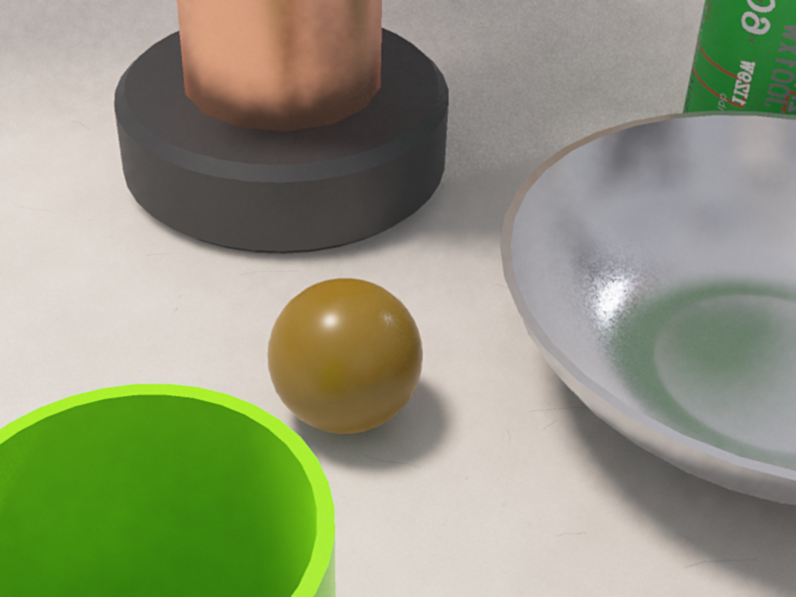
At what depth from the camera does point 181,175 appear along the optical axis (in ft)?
1.289

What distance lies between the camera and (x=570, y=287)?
1.218 ft

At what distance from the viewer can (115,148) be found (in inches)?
17.93

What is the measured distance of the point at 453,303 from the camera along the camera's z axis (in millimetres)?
390

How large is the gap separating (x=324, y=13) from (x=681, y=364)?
0.502 ft

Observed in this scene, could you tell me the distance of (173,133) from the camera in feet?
1.308

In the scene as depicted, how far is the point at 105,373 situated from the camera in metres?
0.360

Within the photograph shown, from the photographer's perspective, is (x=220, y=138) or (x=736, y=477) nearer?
(x=736, y=477)

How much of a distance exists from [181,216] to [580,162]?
0.431 feet

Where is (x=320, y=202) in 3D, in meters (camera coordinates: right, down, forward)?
(-0.025, -0.031, 0.393)

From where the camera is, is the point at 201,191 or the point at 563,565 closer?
the point at 563,565

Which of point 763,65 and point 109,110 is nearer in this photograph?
point 763,65

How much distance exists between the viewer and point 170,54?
441 mm

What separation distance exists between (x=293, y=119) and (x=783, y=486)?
0.199 meters

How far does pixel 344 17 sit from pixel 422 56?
0.064 meters

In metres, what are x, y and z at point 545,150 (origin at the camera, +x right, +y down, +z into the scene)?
(0.056, -0.056, 0.462)

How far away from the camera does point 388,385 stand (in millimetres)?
321
